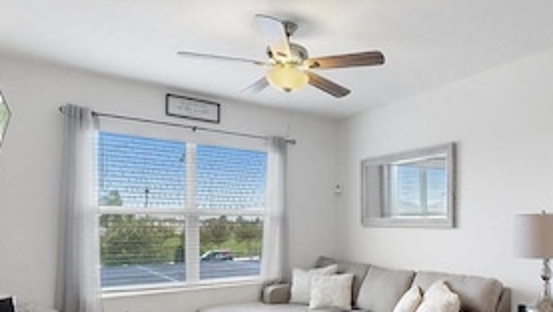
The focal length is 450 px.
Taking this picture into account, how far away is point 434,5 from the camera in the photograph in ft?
8.76

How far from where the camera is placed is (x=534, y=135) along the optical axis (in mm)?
3073

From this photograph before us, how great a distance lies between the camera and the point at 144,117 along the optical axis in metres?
4.57

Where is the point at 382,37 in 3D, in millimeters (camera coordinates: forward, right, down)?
(3167, 760, -793)

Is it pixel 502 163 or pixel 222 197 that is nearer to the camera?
pixel 502 163

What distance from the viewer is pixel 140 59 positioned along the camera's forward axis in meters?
3.95

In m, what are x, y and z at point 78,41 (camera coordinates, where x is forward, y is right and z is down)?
(3.69, -1.29, -0.75)

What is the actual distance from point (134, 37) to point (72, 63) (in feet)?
3.01

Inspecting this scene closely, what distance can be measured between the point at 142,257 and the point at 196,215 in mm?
617

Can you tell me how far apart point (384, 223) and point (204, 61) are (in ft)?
7.38

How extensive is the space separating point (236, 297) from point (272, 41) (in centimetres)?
280

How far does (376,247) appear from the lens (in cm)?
465

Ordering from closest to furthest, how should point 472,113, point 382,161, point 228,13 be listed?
point 228,13 < point 472,113 < point 382,161

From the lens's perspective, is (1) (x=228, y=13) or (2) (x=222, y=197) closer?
(1) (x=228, y=13)

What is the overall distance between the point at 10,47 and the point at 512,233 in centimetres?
386

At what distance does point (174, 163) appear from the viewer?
15.4ft

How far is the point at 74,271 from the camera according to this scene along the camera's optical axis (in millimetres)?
4072

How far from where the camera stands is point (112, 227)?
14.4 feet

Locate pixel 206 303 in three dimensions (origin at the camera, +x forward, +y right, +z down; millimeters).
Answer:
(4568, -641, 1480)

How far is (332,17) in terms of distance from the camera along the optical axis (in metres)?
2.92

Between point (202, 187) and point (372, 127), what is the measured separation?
1871 mm

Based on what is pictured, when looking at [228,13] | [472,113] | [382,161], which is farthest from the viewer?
[382,161]

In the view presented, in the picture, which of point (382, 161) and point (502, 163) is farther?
point (382, 161)
